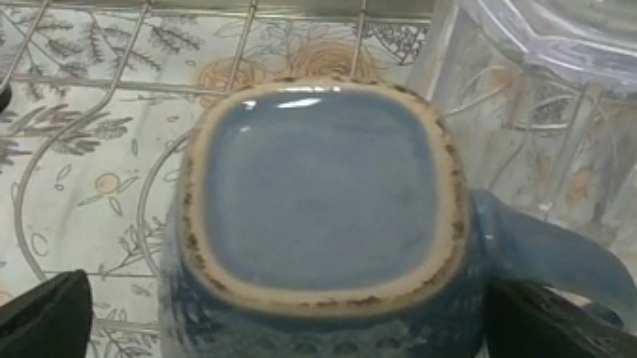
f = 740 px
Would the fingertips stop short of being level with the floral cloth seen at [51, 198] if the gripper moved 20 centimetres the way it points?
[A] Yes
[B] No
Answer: B
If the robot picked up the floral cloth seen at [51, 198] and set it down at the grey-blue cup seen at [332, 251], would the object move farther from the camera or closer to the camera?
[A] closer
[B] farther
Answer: A
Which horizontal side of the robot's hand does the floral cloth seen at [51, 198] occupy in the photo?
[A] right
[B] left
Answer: B
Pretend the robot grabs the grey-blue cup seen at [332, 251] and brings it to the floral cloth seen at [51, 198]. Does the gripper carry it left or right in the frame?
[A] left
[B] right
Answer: A
